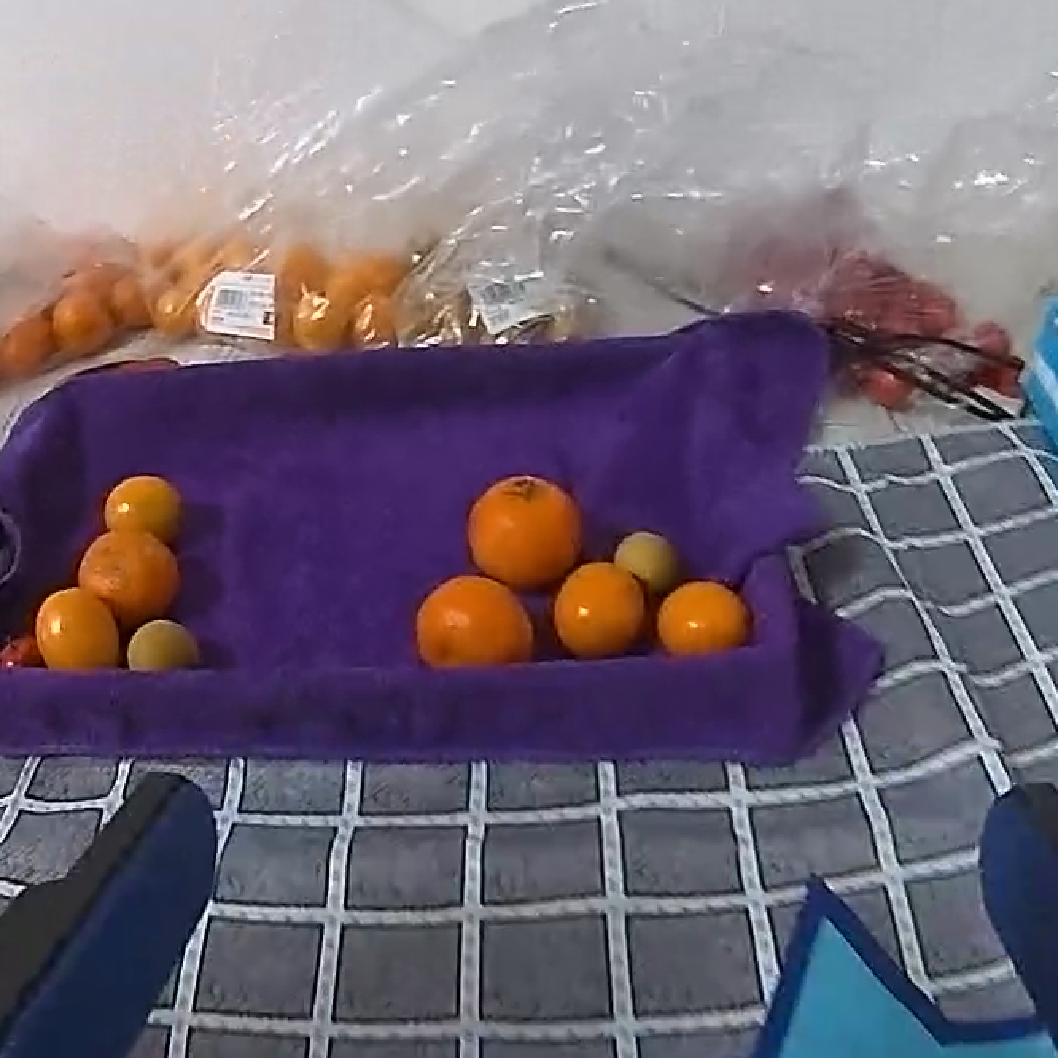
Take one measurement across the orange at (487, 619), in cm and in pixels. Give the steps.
True span ≈ 3.9 cm
Edge pixels: (415, 622), (528, 618)
Span in pixels = √((528 - 415)² + (622 - 618)²) = 113 px
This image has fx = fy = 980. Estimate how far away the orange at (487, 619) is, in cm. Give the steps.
Depth = focal length · true span / span in pixels = 980 · 3.9 / 113 = 33.8 cm
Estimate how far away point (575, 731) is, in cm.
31.6
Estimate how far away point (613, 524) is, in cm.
40.7
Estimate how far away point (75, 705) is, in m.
0.30
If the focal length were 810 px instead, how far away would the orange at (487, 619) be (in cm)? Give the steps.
Depth = focal length · true span / span in pixels = 810 · 3.9 / 113 = 28.0 cm
